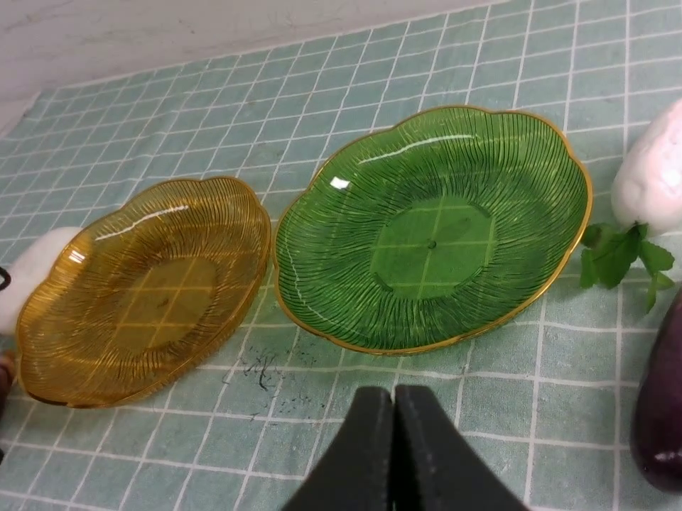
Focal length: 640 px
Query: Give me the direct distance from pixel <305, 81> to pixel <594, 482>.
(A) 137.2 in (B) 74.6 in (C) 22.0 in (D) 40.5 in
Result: C
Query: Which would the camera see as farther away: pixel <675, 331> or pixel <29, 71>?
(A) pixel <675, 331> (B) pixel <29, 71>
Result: B
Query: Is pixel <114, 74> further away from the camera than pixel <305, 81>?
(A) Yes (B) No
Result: A
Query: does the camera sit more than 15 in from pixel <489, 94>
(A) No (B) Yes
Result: B
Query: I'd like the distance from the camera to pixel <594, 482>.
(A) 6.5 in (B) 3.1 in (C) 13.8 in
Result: C
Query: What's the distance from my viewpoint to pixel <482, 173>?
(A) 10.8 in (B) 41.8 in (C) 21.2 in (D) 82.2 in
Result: C
